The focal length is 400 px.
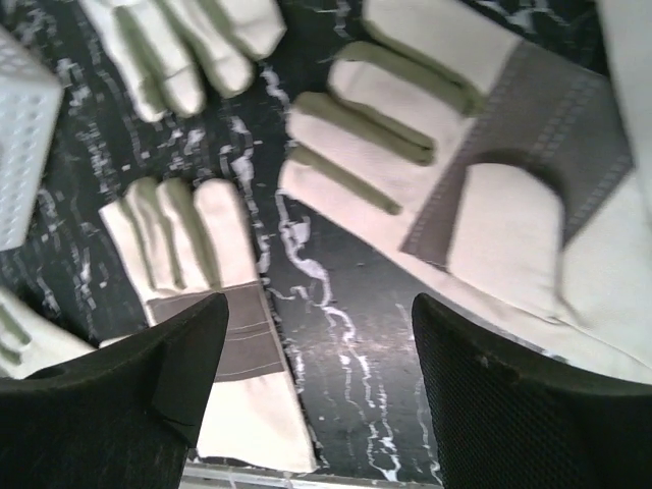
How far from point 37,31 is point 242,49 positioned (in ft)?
0.752

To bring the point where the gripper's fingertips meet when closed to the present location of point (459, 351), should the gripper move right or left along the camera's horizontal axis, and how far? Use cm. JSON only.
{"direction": "right", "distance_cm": 3.5}

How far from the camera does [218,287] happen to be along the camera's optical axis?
12.24 inches

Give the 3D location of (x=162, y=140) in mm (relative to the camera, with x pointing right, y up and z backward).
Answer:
(-129, 86, -313)

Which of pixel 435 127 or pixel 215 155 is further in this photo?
pixel 215 155

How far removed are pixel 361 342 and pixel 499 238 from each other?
4.73 inches

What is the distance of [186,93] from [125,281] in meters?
0.193

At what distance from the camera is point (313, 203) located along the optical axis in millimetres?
264

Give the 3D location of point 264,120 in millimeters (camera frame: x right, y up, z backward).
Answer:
(-42, 87, -270)

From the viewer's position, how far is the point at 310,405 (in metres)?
0.315

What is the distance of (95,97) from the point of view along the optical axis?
333mm

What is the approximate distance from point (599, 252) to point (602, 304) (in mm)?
28

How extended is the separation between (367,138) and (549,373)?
0.180 metres

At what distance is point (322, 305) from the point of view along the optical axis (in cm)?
28.7

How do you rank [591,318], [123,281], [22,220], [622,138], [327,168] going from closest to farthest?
[622,138] < [591,318] < [327,168] < [123,281] < [22,220]

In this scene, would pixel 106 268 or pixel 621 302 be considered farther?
pixel 106 268

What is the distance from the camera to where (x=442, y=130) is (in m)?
0.216

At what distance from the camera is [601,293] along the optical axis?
203mm

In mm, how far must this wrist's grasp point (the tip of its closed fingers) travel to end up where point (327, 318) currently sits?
142

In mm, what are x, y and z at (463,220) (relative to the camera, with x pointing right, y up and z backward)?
(74, 15, -217)

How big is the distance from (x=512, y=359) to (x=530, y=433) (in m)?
0.021

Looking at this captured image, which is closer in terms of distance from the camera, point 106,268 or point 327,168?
point 327,168

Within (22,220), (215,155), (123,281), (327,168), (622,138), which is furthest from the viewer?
(22,220)

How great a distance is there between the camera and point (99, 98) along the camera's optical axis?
331mm

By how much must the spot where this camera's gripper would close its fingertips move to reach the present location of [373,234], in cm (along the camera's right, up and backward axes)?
(3.2, 2.8, -10.3)

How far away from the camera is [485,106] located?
0.204 metres

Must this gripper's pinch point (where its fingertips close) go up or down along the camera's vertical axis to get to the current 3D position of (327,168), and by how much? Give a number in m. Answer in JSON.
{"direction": "up", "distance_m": 0.070}
